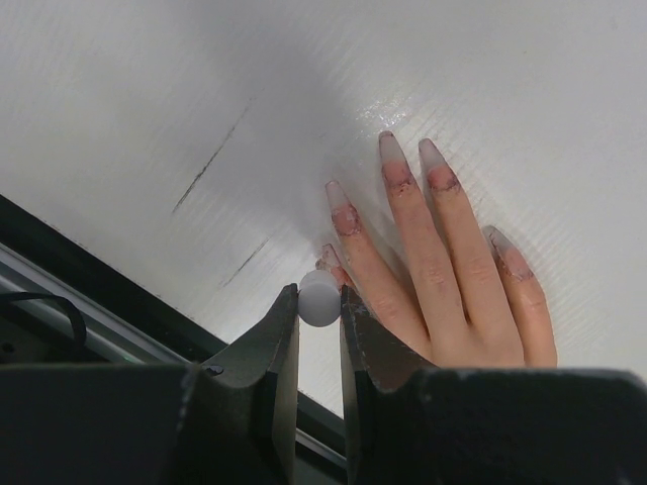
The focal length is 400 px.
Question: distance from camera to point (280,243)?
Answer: 18.5cm.

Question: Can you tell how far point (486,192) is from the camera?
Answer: 17.6cm.

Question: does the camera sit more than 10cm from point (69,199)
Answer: Yes.

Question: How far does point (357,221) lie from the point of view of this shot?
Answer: 16.8cm.

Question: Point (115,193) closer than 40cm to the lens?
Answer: Yes.

